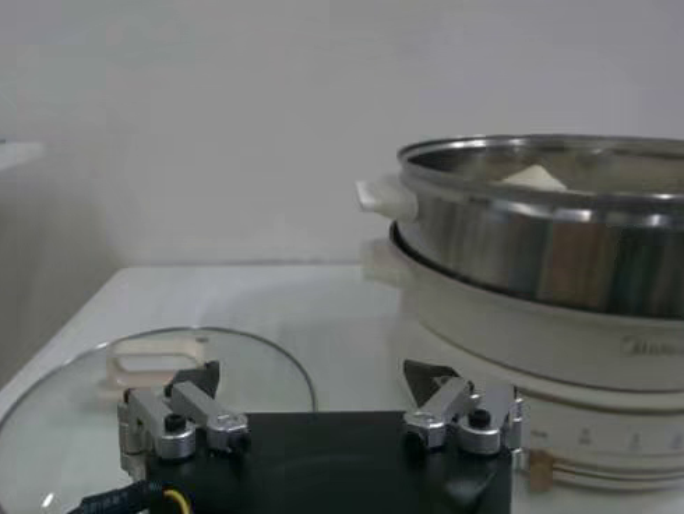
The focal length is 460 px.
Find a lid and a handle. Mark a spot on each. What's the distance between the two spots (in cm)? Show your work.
Lid: at (53, 457), depth ≈ 37.3 cm
Handle: at (385, 197), depth ≈ 36.8 cm
Difference across the image ≈ 34.3 cm
Depth difference = 37.3 - 36.8 = 0.5 cm
Total distance = √(difference across the image² + depth difference²) = √(34.3² + 0.5²) = 34.3 cm
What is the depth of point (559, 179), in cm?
47.2
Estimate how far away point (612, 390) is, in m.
0.29
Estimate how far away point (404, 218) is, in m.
0.37
